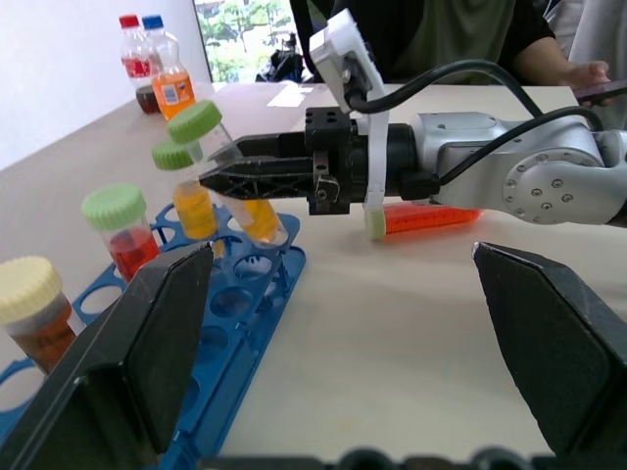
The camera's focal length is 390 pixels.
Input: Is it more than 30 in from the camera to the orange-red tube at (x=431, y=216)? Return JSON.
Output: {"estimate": false}
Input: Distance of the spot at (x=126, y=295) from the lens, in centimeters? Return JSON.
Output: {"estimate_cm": 6.9}
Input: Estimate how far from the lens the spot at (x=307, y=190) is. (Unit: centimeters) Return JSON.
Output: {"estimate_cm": 24.4}
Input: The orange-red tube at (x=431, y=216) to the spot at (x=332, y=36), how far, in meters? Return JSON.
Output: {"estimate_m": 0.200}
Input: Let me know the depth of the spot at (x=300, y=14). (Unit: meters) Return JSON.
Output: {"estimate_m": 0.926}
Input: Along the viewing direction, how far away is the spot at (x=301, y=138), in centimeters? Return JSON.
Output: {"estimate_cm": 26.0}
